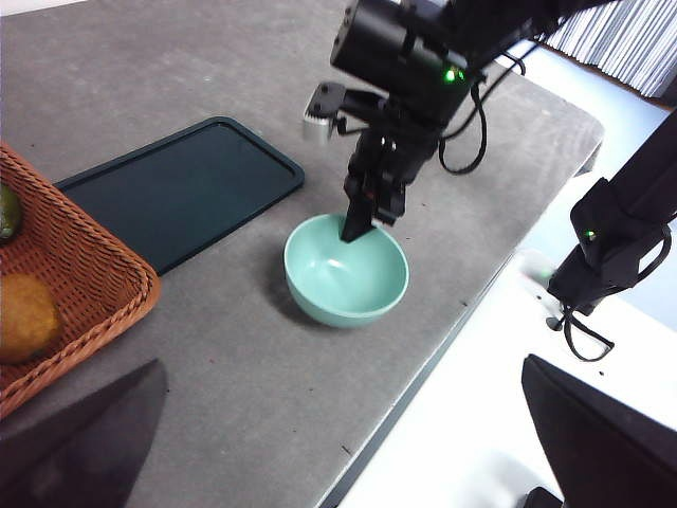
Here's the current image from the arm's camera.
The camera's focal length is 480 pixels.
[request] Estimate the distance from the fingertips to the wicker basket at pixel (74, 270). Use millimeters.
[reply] 398 mm
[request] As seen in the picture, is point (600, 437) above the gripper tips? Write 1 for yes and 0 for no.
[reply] 0
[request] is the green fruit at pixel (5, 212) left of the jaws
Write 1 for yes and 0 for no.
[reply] 1
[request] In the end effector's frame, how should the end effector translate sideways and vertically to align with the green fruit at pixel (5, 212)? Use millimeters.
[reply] left: 300 mm / down: 42 mm
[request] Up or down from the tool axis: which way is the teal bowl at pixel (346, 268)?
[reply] down
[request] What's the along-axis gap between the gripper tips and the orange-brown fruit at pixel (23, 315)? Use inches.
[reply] 8.6 in
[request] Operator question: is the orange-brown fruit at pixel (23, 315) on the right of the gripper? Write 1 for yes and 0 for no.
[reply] 0
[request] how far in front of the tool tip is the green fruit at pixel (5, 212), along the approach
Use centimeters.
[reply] 30.4 cm
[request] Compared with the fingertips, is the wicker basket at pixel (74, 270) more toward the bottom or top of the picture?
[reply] top
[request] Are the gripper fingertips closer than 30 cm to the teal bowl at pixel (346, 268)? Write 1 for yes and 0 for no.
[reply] 0
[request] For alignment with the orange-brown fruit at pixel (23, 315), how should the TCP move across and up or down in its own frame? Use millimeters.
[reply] left: 243 mm / down: 99 mm
